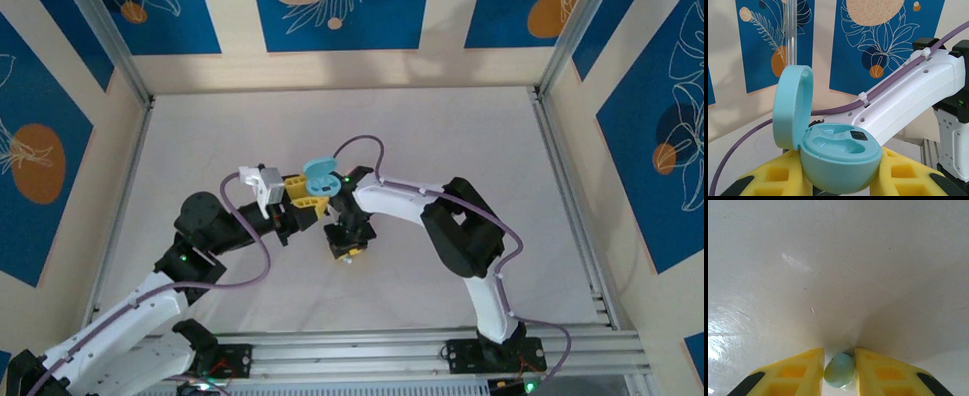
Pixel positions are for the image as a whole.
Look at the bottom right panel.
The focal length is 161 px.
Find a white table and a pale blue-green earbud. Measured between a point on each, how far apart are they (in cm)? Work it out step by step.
White table: at (830, 261), depth ≈ 6.5 cm
Pale blue-green earbud: at (839, 370), depth ≈ 8.1 cm
Difference in the image plane ≈ 5.2 cm
Depth difference = 8.1 − 6.5 = 1.6 cm
Distance = √(difference in the image plane² + depth difference²) = √(5.2² + 1.6²) = 5.4 cm
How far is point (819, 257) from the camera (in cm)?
6.5
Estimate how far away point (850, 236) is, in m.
0.058
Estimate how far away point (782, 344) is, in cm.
10.1
